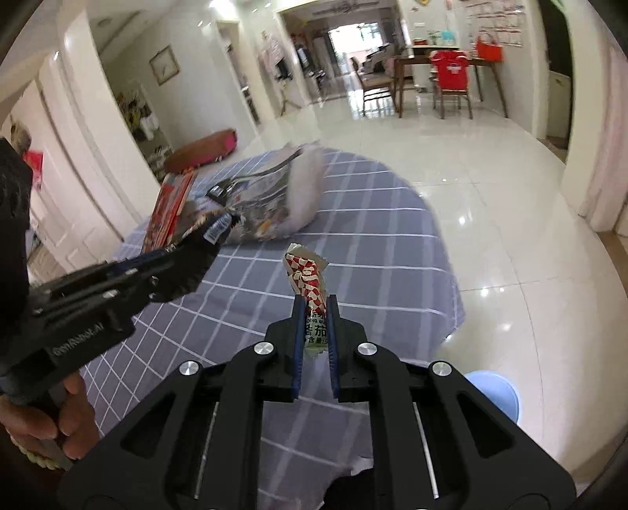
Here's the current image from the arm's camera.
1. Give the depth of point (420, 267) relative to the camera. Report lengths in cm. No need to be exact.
approximately 18 centimetres
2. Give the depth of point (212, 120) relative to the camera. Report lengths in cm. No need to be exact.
approximately 273 centimetres
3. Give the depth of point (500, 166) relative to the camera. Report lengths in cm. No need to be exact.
approximately 131 centimetres
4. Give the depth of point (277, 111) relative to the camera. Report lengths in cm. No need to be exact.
approximately 376 centimetres
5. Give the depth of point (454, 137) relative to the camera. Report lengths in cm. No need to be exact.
approximately 175 centimetres
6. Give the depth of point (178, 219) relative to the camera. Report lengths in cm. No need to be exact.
approximately 30 centimetres
